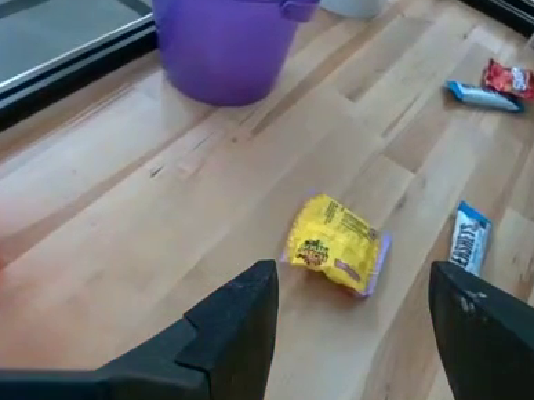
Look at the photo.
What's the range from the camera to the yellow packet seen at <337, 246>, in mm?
It's roughly 321 mm from the lens.

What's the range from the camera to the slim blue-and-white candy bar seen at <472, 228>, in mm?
It's roughly 371 mm from the lens.

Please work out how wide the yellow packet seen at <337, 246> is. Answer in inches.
Best guess: 2.9 in.

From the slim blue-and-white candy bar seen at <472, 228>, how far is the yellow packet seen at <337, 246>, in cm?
Approximately 12.6 cm.

